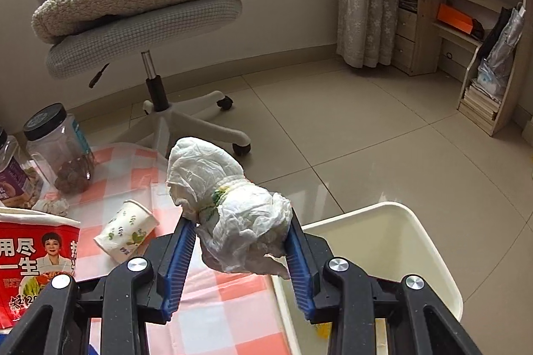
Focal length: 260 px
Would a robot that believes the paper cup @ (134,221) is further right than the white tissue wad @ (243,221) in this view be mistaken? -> yes
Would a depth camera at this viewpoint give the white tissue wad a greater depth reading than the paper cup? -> no
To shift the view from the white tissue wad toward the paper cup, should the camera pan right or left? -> left
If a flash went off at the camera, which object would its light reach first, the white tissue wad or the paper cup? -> the white tissue wad
